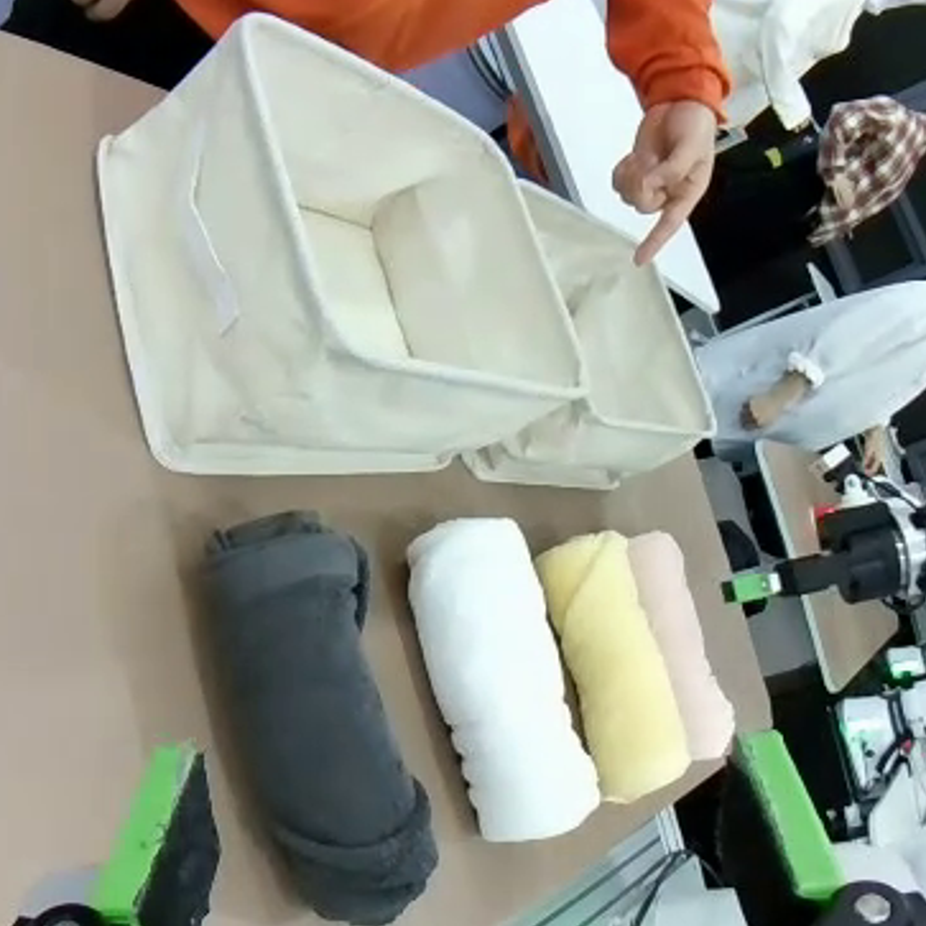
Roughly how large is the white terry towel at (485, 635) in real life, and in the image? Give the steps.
Actual size ≈ 20.7 cm
Edge pixels: (452, 521), (545, 836)
Size in pixels = √((545 - 452)² + (836 - 521)²) = 328 px
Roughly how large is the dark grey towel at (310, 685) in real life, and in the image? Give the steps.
Actual size ≈ 21.1 cm
Edge pixels: (268, 519), (371, 925)
Size in pixels = √((371 - 268)² + (925 - 519)²) = 419 px
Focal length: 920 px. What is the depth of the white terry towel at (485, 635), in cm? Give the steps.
Distance = focal length × actual size / size in pixels = 920 × 20.7 / 328 = 58.1 cm
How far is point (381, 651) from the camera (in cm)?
57.0
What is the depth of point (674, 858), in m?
1.10
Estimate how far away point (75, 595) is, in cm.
40.7
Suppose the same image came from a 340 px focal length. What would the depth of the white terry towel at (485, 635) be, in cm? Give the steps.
Distance = focal length × actual size / size in pixels = 340 × 20.7 / 328 = 21.5 cm
